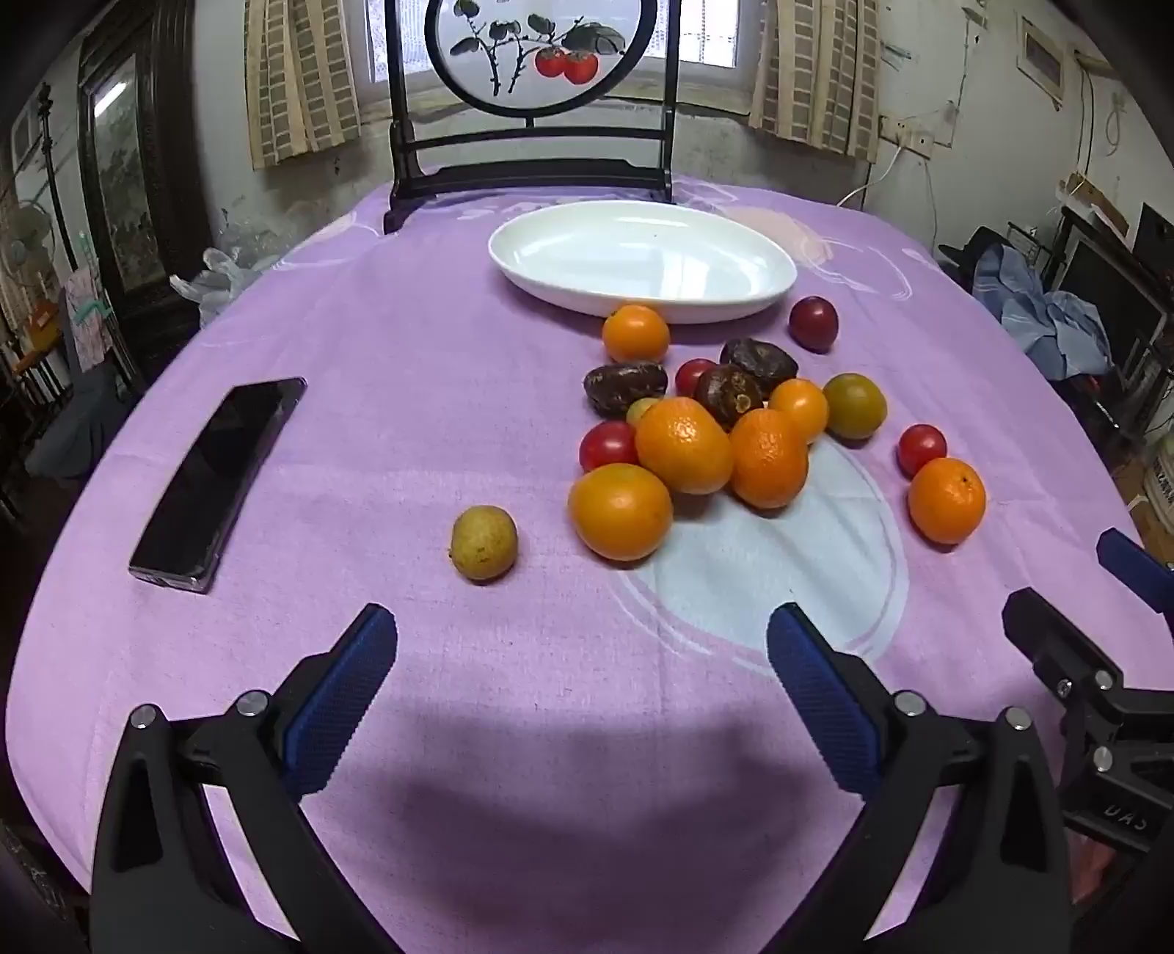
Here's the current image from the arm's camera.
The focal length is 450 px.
The side of the image the black phone must move toward to reach the small yellow fruit located at <483, 543> is the right.
With respect to the green-yellow citrus, the empty white oval plate located at <642, 259> is positioned to the left in the frame.
toward the empty white oval plate located at <642, 259>, the camera-relative depth direction for the black phone: farther
With the green-yellow citrus as reference, camera depth of the empty white oval plate located at <642, 259>: farther.
In this shot, the vertical image direction of the empty white oval plate located at <642, 259> with respect to the green-yellow citrus is up.
toward the empty white oval plate located at <642, 259>, the camera-relative depth direction for the small yellow fruit located at <483, 543>: farther
Along the image's vertical axis, the empty white oval plate located at <642, 259> is displaced from the small yellow fruit located at <483, 543> in this direction: up.
